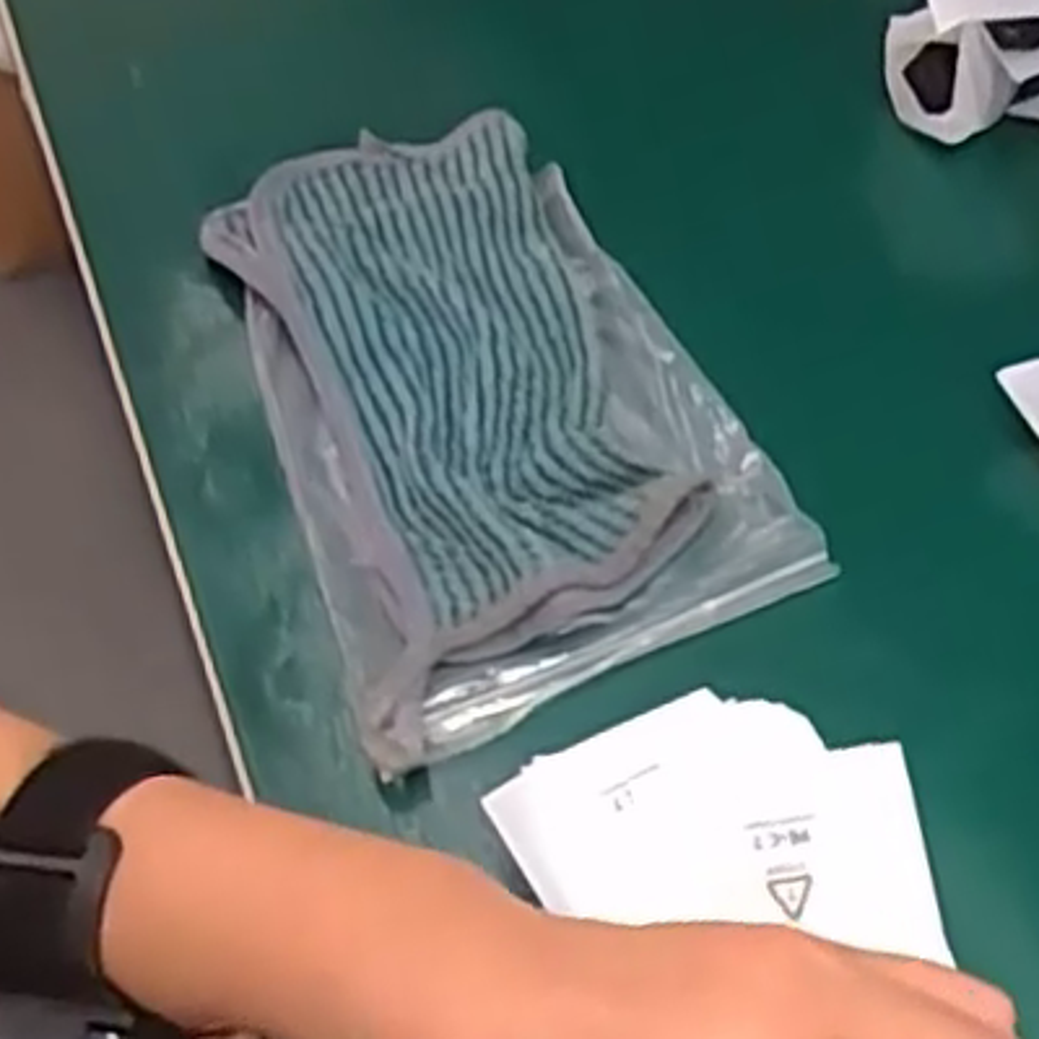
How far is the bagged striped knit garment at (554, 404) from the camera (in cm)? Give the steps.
Opposite edges: (363, 132), (614, 668)
Actual size ≈ 19.6 cm
Apparent size = √((614 - 363)² + (668 - 132)²) = 592 px
Focal length ≈ 1510 px
Depth = focal length · actual size / apparent size = 1510 · 19.6 / 592 = 50.0 cm
